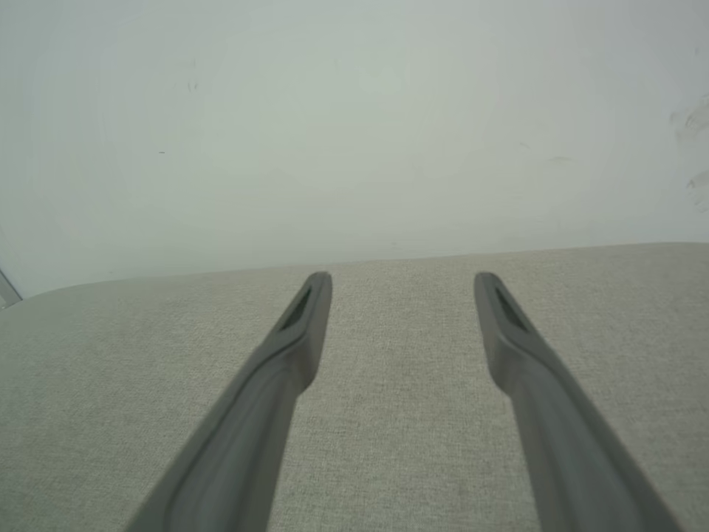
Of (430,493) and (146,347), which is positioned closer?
(430,493)

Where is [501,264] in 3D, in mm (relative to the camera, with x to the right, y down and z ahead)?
(172, -2, 405)

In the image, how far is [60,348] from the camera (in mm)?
442

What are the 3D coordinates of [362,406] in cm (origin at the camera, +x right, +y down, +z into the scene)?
(0.6, 10.2, 26.3)

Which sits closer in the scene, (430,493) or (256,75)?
(430,493)

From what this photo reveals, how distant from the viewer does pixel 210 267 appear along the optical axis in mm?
764

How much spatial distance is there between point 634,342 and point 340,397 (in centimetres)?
23.4

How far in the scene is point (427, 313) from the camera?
1.124 ft

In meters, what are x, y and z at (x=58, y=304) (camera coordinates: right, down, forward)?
(-0.446, 0.057, 0.587)

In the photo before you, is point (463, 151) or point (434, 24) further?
point (463, 151)

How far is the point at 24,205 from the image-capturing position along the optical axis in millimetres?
811

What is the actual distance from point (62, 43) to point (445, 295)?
2.409 ft

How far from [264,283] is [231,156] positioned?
0.890 feet

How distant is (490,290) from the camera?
0.305 ft

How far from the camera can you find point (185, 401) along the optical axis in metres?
0.313

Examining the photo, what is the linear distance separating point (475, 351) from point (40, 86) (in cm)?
83.8

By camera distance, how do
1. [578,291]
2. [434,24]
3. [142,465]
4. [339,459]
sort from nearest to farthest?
[339,459] → [142,465] → [578,291] → [434,24]

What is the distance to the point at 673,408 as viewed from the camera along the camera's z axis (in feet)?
0.673

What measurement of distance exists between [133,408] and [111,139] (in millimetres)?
554

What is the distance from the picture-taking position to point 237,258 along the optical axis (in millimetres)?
736

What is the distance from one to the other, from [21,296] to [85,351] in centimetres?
76.8

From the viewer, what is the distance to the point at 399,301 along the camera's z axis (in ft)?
1.221

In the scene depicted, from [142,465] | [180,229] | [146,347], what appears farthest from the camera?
[180,229]
